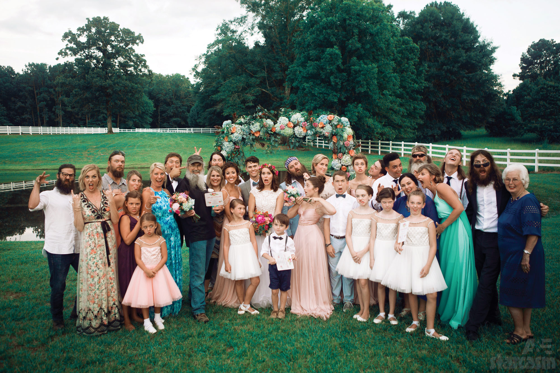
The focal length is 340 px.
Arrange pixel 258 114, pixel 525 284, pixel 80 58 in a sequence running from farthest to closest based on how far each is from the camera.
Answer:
pixel 80 58 > pixel 258 114 > pixel 525 284

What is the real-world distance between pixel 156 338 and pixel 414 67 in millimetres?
33712

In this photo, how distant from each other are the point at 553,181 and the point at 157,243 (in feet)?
51.6

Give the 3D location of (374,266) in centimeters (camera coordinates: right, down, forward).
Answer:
(126, 107, 456)

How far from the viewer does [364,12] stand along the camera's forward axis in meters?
26.8

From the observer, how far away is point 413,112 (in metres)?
33.2

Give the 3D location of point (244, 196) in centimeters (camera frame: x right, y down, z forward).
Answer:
(-58, 17, 561)

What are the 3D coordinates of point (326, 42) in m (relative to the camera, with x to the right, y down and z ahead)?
(3.77, -11.83, 28.02)

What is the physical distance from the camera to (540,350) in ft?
12.1

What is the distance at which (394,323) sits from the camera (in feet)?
14.7

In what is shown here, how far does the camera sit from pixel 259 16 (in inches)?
1442

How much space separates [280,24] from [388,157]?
113 feet

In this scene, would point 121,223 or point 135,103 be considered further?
point 135,103

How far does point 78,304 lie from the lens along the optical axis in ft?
14.2

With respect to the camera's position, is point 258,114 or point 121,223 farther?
point 258,114

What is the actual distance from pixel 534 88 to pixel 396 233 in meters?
38.3

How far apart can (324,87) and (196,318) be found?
25.4m

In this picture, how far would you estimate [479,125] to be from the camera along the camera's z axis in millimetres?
39156

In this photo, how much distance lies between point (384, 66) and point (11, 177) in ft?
91.5

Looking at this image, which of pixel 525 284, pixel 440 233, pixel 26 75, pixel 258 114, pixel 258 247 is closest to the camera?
pixel 525 284

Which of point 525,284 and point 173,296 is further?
point 173,296

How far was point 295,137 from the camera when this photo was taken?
8164 mm

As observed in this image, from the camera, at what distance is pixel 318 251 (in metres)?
5.17
